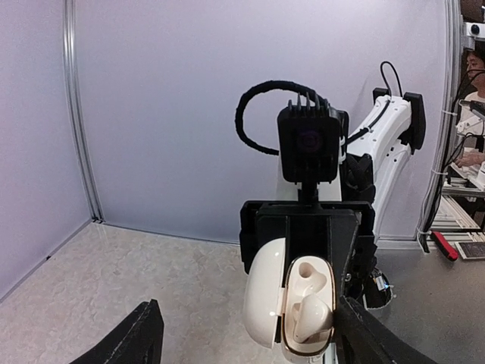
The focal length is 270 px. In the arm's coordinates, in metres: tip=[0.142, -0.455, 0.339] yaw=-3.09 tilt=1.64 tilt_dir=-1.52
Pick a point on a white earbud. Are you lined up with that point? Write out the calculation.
White earbud: at (314, 316)
Spot straight below the gripper: (246, 315)
Offset right in the picture ≈ 0.026 m
Offset up in the picture ≈ -0.001 m
Picture right, in the arm's axes = (cos(yaw), sin(yaw)) = (cos(-3.09), sin(-3.09)) = (-0.999, -0.052)
Picture up, in the arm's axes = (-sin(yaw), cos(yaw)) = (0.052, -0.999)
Move = offset right * picture right + offset up * picture up = 0.026 * (-0.999, -0.052) + (-0.001) * (0.052, -0.999) = (-0.026, 0.000) m
Target = tip + move = (0.142, -0.455) + (-0.026, 0.000) = (0.116, -0.455) m
Distance to move = sqrt((-0.026)^2 + 0.000^2) = 0.026 m
Lined up (within 0.02 m)? 0.026 >= 0.02, so no
